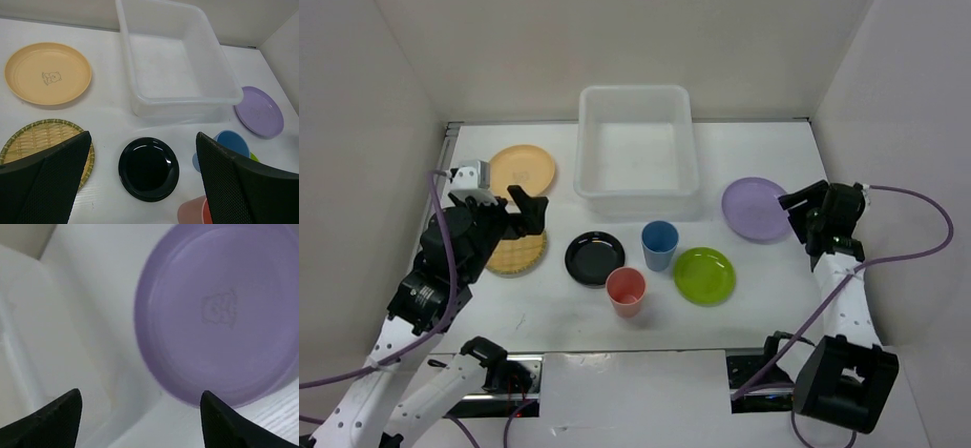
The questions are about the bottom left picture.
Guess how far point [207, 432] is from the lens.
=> approximately 5.0 in
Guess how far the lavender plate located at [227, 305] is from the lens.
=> approximately 12.4 in
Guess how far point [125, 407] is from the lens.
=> approximately 16.1 in
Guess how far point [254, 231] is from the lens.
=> approximately 11.7 in
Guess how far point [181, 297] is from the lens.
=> approximately 13.9 in
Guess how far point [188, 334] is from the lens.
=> approximately 13.6 in
